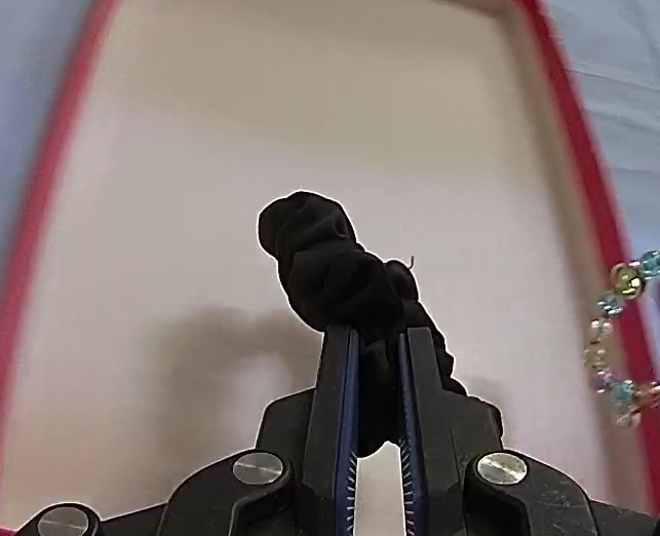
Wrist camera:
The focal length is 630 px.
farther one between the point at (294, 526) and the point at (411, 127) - The point at (411, 127).
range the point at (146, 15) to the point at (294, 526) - 0.240 m.
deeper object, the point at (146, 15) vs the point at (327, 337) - The point at (146, 15).
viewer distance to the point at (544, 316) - 0.238 m.
